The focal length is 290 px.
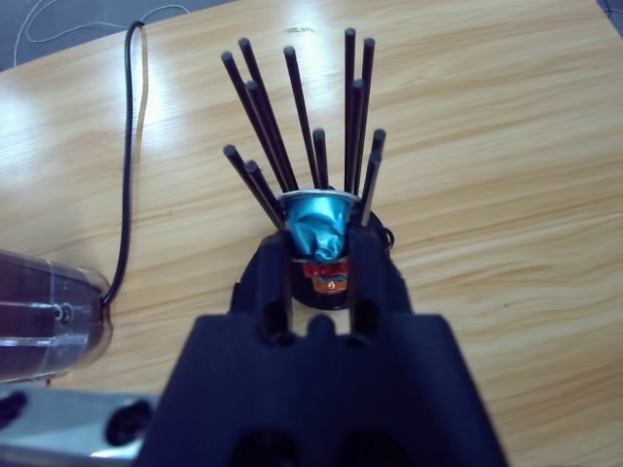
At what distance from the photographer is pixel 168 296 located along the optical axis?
278mm

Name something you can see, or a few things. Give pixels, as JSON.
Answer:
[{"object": "capsule rack", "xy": [311, 135]}, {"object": "blue capsule", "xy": [316, 226]}]

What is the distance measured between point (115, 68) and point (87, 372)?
1.166 ft

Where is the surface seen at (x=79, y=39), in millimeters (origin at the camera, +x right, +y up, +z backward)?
(-1113, 965, -1287)

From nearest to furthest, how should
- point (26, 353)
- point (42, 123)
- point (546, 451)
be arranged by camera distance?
point (26, 353) < point (546, 451) < point (42, 123)

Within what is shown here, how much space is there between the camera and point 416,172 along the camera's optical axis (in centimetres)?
29.6

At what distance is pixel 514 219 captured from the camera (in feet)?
0.91

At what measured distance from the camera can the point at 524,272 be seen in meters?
0.26

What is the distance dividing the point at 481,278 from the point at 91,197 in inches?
16.01

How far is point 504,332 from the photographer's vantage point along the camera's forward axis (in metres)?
0.25

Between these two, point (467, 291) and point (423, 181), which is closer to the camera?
point (467, 291)

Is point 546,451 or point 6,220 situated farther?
point 6,220

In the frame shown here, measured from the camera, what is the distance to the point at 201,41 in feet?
1.18

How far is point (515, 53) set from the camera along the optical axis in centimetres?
32.6

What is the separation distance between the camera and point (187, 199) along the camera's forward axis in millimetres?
304

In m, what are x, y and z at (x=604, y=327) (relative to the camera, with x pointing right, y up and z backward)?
(0.250, -0.070, -0.246)

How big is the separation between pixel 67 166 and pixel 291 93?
26.8 cm

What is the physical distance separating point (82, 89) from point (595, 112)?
23.46 inches
